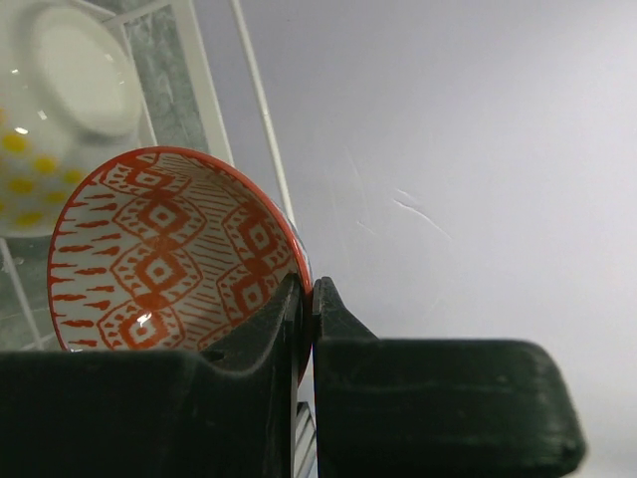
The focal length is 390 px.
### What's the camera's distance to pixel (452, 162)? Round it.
44 centimetres.

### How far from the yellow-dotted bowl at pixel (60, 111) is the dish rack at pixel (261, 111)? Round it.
34 centimetres.

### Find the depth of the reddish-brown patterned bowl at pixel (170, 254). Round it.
18 centimetres.

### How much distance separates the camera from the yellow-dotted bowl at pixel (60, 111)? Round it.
15 centimetres.

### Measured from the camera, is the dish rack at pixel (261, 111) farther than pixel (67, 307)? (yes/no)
Yes.

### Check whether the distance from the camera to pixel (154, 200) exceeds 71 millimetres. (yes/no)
Yes.

